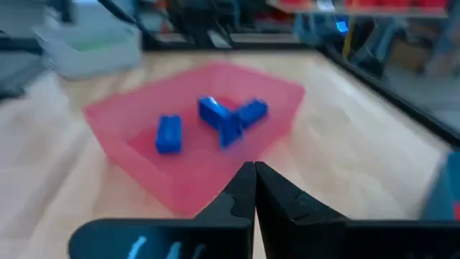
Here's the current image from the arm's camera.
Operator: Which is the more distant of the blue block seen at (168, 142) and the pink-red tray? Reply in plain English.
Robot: The blue block.
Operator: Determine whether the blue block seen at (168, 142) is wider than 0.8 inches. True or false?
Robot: True
